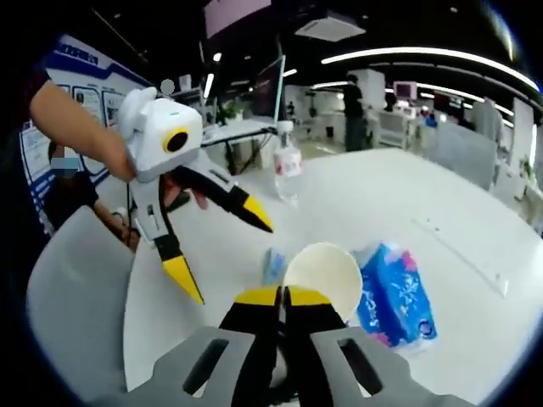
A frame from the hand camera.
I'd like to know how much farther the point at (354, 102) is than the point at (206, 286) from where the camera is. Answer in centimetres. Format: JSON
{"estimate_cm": 247.9}
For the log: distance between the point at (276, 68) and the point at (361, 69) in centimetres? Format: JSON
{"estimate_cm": 525.7}
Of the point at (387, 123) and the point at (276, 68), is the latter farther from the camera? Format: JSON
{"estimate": false}
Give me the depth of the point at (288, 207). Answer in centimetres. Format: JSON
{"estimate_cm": 39.5}
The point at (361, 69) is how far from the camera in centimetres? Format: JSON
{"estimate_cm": 364.2}
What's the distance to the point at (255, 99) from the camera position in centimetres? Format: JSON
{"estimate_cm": 74.0}
